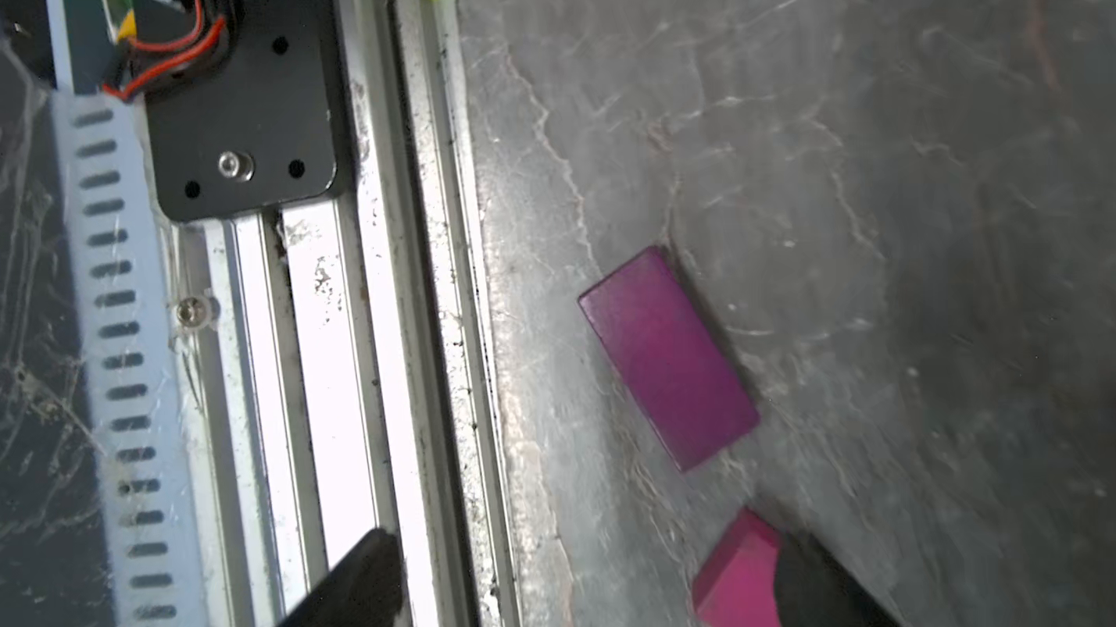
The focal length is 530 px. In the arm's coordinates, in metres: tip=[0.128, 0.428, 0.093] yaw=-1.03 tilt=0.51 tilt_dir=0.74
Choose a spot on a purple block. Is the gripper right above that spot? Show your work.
Purple block: at (677, 374)
Where the gripper would land: (630, 426)
Error right in the picture ≈ 0.015 m
Error up in the picture ≈ 0.019 m
Picture right, in the arm's axes = (cos(yaw), sin(yaw)) = (cos(-1.03), sin(-1.03)) = (0.515, -0.857)
Picture up, in the arm's axes = (-sin(yaw), cos(yaw)) = (0.857, 0.515)
Move = error right · picture right + error up · picture up = 0.015 · (0.515, -0.857) + 0.019 · (0.857, 0.515) = (0.024, -0.003) m
Goal = tip + move = (0.128, 0.428) + (0.024, -0.003) = (0.152, 0.425) m
Length of the move = √(0.024² + (-0.003)²) = 0.024 m
Lined up (within 0.02 m)? 0.024 ≥ 0.02, so no
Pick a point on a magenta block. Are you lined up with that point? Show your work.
Magenta block: at (735, 582)
Where the gripper would land: (630, 426)
Error right in the picture ≈ 0.032 m
Error up in the picture ≈ -0.038 m
Picture right, in the arm's axes = (cos(yaw), sin(yaw)) = (cos(-1.03), sin(-1.03)) = (0.515, -0.857)
Picture up, in the arm's axes = (-sin(yaw), cos(yaw)) = (0.857, 0.515)
Move = error right · picture right + error up · picture up = 0.032 · (0.515, -0.857) + (-0.038) · (0.857, 0.515) = (-0.016, -0.047) m
Goal = tip + move = (0.128, 0.428) + (-0.016, -0.047) = (0.112, 0.381) m
Length of the move = √((-0.016)² + (-0.047)²) = 0.050 m
Lined up (within 0.02 m)? 0.050 ≥ 0.02, so no
